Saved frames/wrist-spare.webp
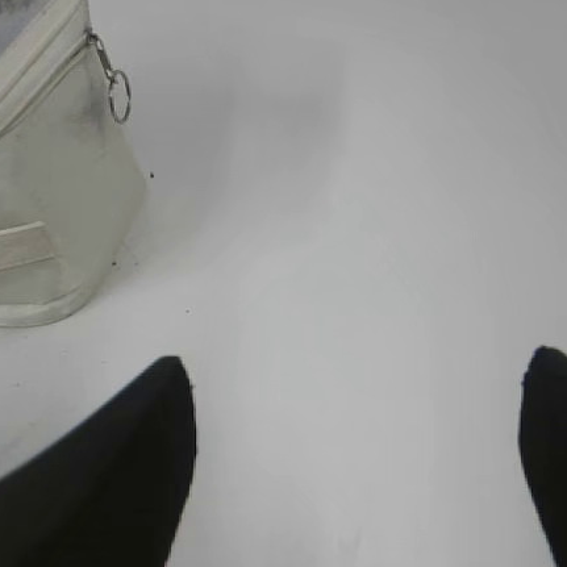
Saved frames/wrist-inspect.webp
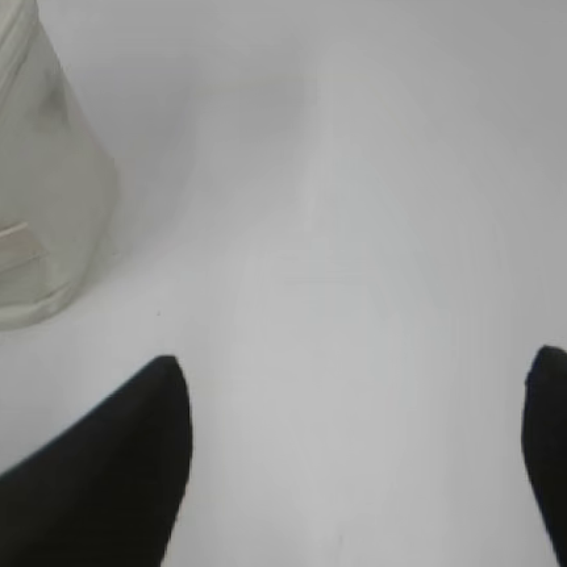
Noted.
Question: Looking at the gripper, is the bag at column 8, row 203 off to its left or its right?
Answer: My answer: left.

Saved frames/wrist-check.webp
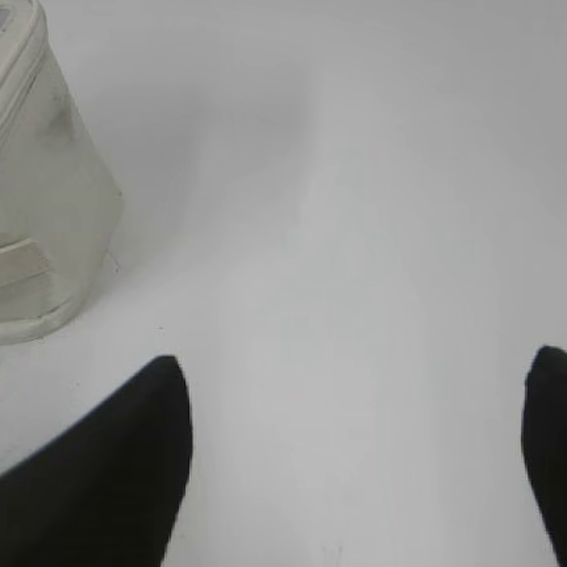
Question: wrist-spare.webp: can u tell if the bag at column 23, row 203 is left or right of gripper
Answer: Left, I think.

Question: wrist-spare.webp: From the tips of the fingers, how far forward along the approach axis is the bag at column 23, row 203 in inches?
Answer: I'd say 7.7 in.

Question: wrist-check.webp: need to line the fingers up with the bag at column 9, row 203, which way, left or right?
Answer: Left, I think.

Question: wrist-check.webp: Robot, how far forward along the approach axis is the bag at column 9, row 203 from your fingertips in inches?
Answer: Something like 7.7 in.

